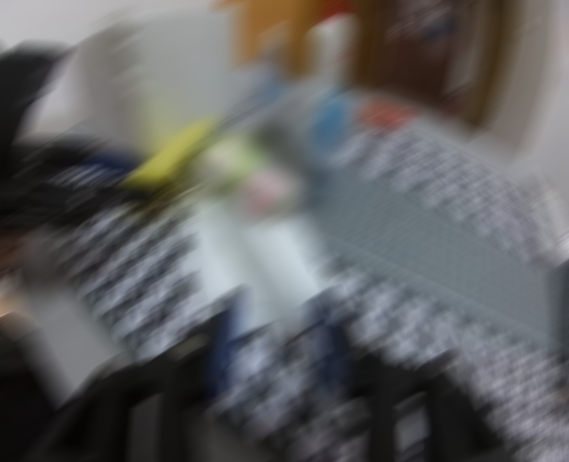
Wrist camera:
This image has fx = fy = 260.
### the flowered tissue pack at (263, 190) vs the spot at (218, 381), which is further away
the flowered tissue pack at (263, 190)

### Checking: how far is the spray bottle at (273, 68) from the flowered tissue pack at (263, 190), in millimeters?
310 millimetres

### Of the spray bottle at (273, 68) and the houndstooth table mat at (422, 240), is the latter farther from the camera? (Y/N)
N

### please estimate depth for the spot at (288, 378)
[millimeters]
117 millimetres

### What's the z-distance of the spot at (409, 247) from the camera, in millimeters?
181 millimetres

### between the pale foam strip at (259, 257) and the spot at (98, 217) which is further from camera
the spot at (98, 217)

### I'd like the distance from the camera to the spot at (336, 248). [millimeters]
178 millimetres

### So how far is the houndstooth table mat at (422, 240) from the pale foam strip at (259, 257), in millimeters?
132 millimetres

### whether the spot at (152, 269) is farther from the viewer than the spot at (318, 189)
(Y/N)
N

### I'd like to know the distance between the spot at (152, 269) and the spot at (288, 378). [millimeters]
113 millimetres

